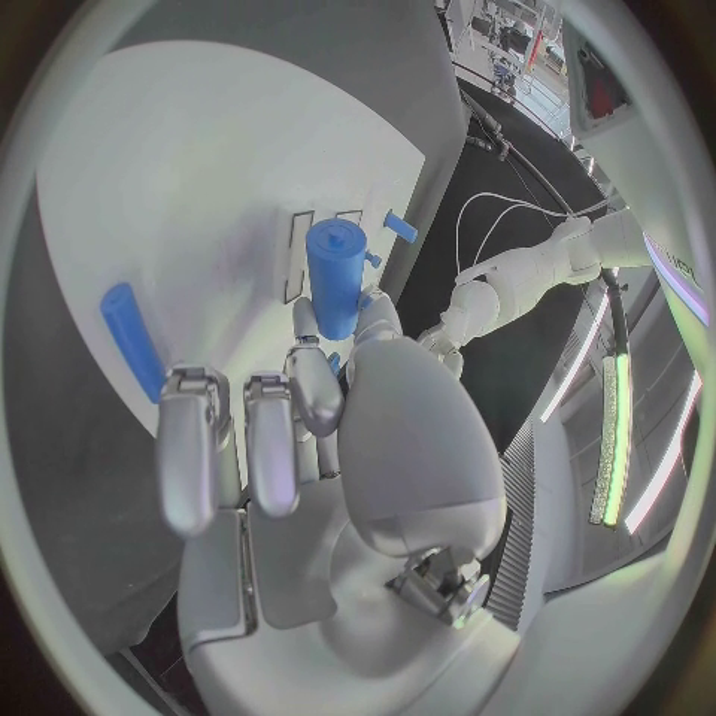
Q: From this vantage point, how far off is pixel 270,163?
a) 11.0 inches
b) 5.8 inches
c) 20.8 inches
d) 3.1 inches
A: d)
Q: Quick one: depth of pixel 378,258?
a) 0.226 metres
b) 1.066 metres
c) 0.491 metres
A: a)
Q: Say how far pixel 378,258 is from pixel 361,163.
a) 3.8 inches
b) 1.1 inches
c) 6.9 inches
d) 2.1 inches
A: a)
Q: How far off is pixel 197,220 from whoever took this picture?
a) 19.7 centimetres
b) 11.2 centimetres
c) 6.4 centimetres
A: c)
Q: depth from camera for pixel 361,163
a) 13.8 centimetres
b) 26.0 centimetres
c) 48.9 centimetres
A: a)
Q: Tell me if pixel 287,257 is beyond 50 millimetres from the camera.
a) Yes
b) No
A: a)
